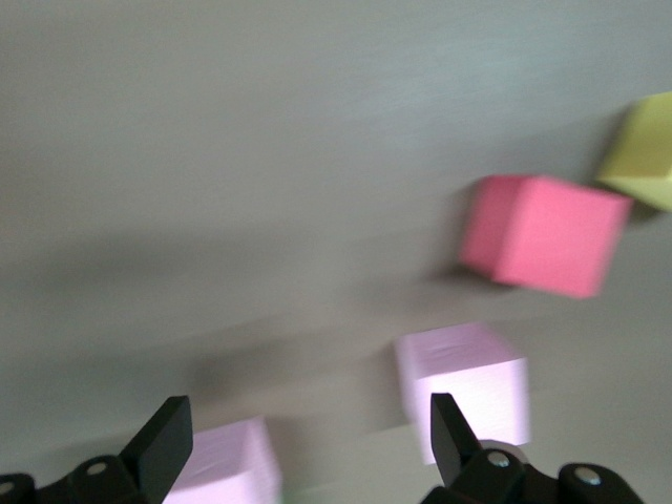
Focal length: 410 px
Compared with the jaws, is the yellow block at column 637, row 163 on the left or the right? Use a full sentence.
To center on the yellow block at column 637, row 163, the arm must translate right.
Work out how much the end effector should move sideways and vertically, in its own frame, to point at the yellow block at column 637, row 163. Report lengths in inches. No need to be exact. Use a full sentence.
The in-plane displacement from the gripper axis to the yellow block at column 637, row 163 amounts to 8 inches right and 4 inches up.
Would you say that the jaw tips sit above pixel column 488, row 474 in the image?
Yes.
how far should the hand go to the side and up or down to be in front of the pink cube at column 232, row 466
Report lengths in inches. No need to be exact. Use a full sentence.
The sideways and vertical offset from the gripper's axis to the pink cube at column 232, row 466 is 2 inches left and 3 inches down.
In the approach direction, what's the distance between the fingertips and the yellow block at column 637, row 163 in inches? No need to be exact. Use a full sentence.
To be level with the yellow block at column 637, row 163, the gripper must still advance 4 inches.
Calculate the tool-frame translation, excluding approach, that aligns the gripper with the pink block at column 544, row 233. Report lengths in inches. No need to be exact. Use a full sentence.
To center the pink block at column 544, row 233 on the tool axis, the gripper moves 5 inches right and 2 inches up.
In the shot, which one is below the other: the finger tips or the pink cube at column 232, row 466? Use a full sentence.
In the shot, the pink cube at column 232, row 466 is below the finger tips.
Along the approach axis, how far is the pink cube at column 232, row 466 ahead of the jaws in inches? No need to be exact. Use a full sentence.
In the pointing direction, the distance still to close between the jaws and the pink cube at column 232, row 466 is 3 inches.
